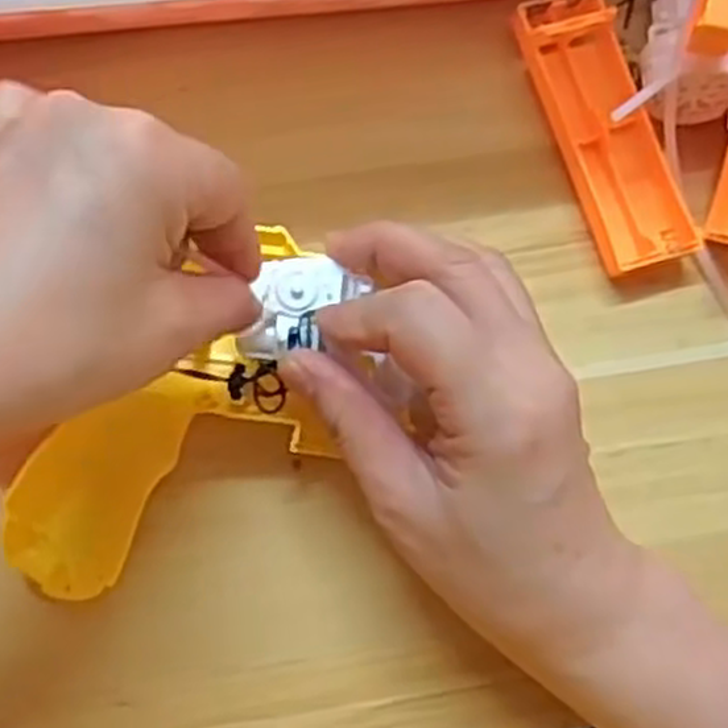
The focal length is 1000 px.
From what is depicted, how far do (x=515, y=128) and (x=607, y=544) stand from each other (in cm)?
16.7

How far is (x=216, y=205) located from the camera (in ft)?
0.830

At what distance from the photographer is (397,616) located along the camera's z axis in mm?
353

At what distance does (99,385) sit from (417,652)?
17.2 centimetres

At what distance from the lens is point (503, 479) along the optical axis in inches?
11.32

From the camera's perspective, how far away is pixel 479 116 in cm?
39.9

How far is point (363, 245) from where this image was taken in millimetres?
326

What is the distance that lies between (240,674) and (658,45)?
0.268 metres

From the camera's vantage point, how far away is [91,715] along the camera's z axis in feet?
1.096

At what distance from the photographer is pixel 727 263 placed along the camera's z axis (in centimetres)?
39.2

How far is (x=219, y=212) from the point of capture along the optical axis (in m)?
0.256

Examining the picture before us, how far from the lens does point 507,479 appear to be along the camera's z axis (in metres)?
0.287

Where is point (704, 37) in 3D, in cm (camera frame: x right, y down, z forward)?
(11.2, -11.0, 34.0)

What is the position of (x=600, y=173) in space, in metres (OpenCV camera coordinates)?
(0.088, -0.074, 0.389)

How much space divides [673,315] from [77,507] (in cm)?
22.6

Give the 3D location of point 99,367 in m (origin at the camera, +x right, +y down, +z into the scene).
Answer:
(-0.061, 0.000, 0.226)

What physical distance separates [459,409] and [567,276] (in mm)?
120

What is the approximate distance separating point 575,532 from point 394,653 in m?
0.086
